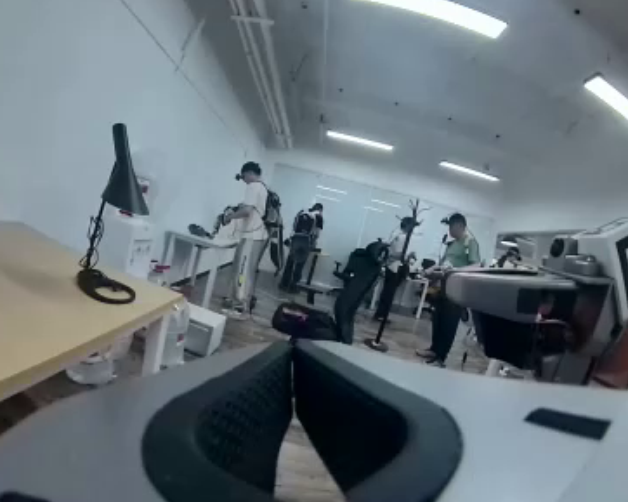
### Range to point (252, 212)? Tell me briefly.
Point (252, 212) appears at a camera distance of 8.9 feet.

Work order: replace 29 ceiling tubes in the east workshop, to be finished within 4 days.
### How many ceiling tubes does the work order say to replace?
The work order says to replace 29 ceiling tubes.

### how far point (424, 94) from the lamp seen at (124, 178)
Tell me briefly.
Straight-line distance, point (424, 94) to the lamp seen at (124, 178): 15.4 feet.

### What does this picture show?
It shows a white-walled room with several people standing at work tables, seen from behind a dark two-fingered gripper, with a wooden table and a black lamp on the left.

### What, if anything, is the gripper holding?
The gripper isn't holding anything.

